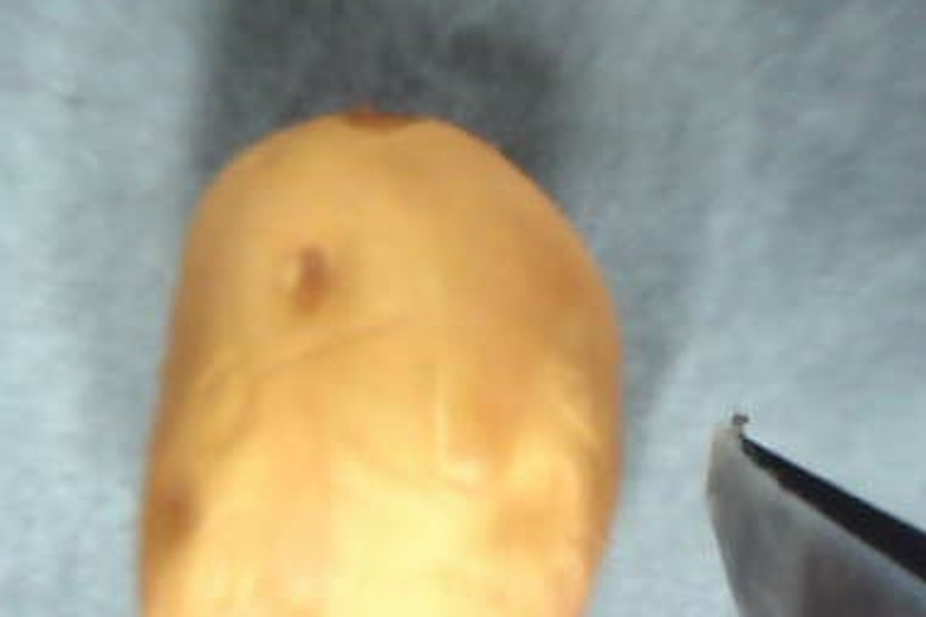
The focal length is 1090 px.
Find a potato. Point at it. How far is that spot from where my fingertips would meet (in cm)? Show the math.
Where the fingertips would meet: pixel (348, 455), depth ≈ 13.4 cm
Potato: pixel (387, 455), depth ≈ 11.0 cm
Ahead = object depth − fingertip depth = 11.0 − 13.4 = -2.4 cm
Right of the fingertips ≈ 0.4 cm
Down from the fingertips ≈ -0.5 cm
Straight-line distance = √(ahead² + right² + down²) = √((-2.4)² + 0.4² + (-0.5)²) = 2.5 cm
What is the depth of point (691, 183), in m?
0.17
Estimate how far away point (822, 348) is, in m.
0.17
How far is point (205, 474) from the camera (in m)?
0.12
